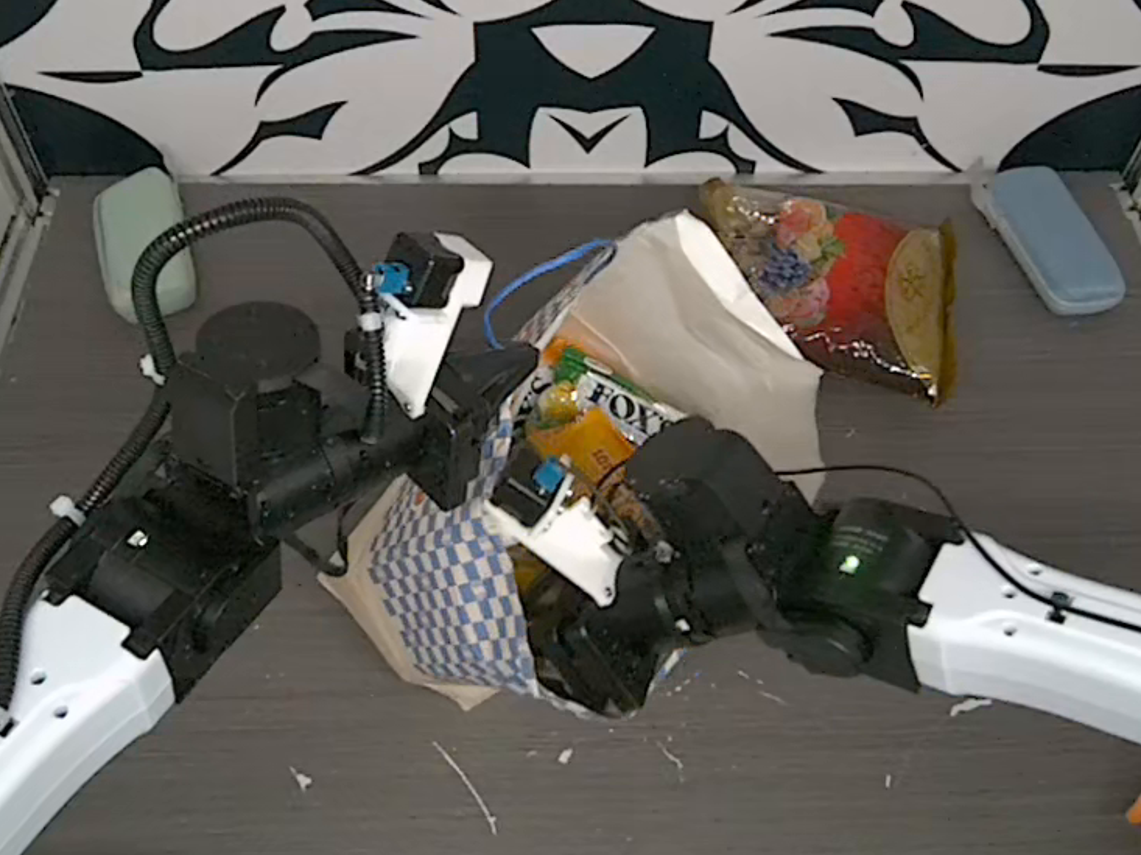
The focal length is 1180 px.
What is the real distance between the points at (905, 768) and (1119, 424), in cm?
43.0
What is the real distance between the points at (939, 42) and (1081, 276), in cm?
26.4
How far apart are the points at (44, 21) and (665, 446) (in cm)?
82.5
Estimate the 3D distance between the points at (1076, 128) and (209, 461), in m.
1.02
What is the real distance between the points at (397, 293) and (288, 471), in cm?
10.3
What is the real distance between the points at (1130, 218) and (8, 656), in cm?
115.6
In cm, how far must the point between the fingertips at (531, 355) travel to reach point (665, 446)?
12.4
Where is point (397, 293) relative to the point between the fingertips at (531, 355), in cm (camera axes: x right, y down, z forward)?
-6.6, -3.6, -11.4
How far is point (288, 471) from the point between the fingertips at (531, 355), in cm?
17.7
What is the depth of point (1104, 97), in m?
1.20
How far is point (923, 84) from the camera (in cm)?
120.0
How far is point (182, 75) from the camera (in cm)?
118.7
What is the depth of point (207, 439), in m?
0.53
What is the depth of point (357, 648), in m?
0.84
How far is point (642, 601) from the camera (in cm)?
65.3
